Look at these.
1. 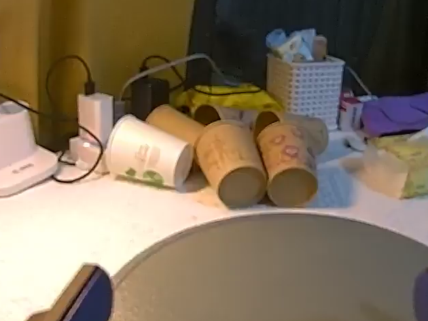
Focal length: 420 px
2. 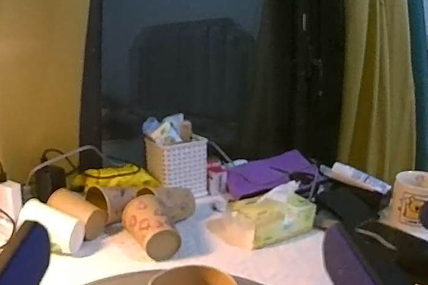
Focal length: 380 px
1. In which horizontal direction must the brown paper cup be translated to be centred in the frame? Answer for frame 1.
Left.
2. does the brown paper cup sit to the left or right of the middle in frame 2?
Left.
